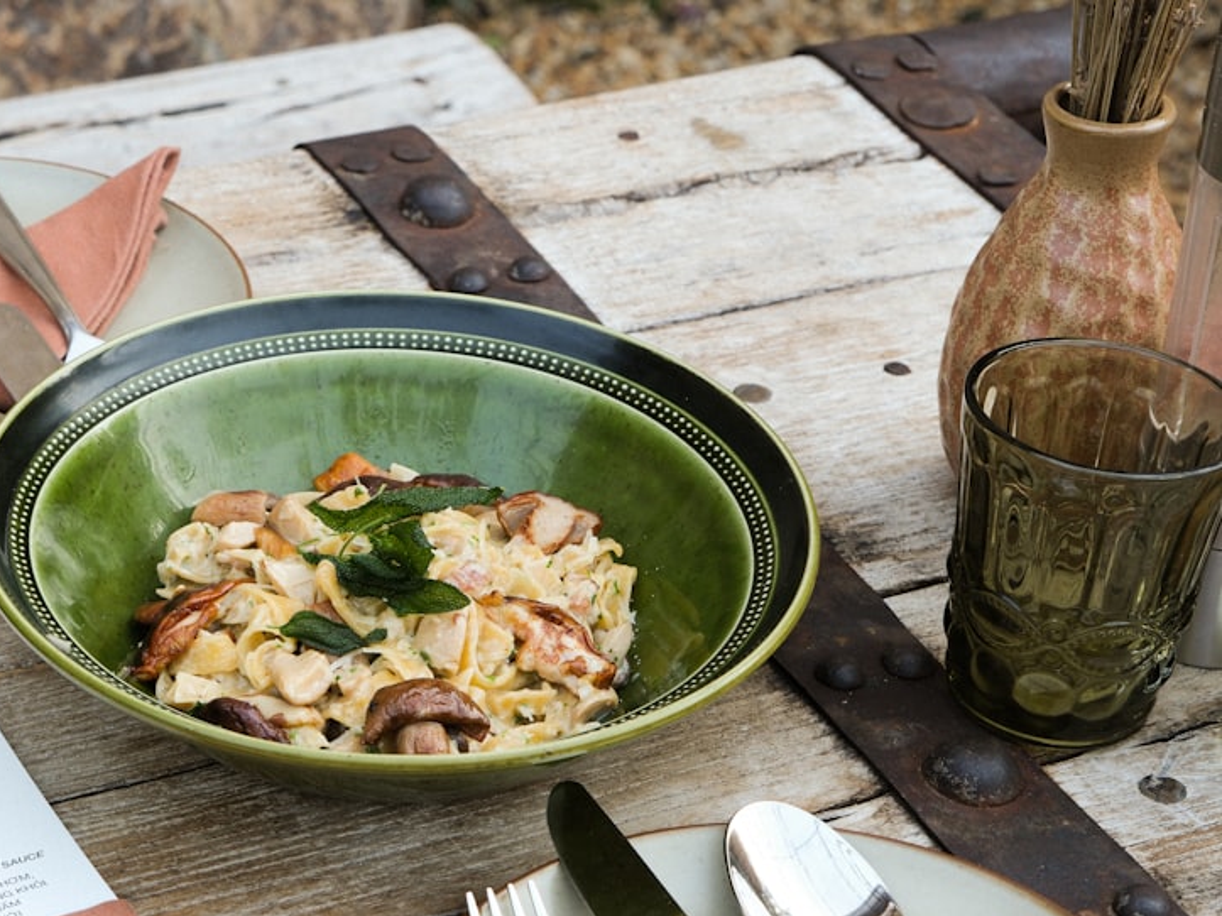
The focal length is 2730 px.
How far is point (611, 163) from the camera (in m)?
1.159
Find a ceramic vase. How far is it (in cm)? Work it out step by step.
Position in the image: (1072, 250)
Edges: (940, 433), (1173, 102)
Apparent size = √((1173 − 940)² + (433 − 102)²) = 405 px
True size ≈ 13.1 cm
Depth = focal length × true size / apparent size = 2730 × 13.1 / 405 = 88.3 cm
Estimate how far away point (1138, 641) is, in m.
0.822
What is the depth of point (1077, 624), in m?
0.821
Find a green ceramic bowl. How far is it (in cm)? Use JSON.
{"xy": [420, 416], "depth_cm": 92.0}
